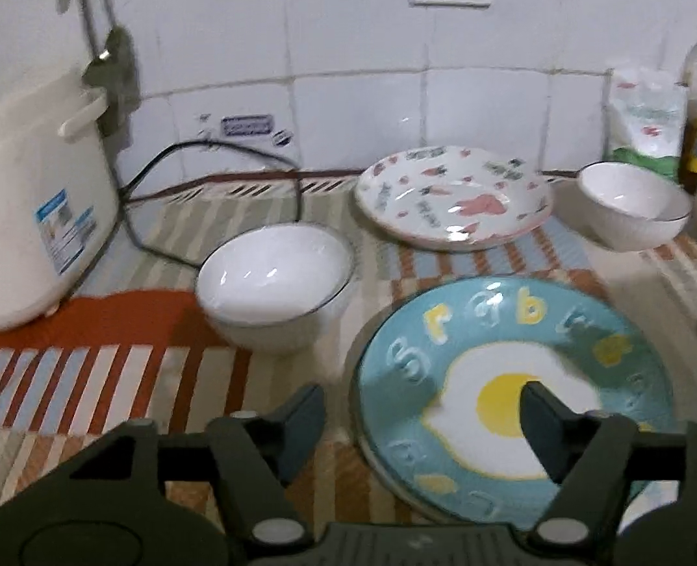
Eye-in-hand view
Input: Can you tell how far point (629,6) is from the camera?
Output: 0.430 m
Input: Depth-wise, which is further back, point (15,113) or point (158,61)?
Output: point (158,61)
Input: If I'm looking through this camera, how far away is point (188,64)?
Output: 0.502 m
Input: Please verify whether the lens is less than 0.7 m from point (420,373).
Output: yes
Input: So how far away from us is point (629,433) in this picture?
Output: 0.082 m
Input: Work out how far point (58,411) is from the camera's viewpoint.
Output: 0.332 m
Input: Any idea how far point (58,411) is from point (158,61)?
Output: 0.394 m
